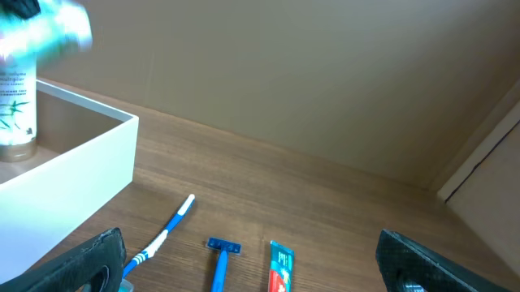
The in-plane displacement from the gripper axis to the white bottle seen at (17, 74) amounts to 27.7 centimeters to the left and 2.1 centimeters up.
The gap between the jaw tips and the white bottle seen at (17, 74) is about 36.3 centimeters.
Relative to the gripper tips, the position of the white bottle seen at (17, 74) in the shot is higher.
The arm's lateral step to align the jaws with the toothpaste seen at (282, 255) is 3.0 centimeters to the right.
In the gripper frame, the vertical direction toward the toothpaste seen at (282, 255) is down.
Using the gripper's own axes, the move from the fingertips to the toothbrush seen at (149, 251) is 11.4 centimeters to the left, 14.4 centimeters down and 13.1 centimeters forward.
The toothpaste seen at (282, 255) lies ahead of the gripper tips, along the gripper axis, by 16.9 centimeters.
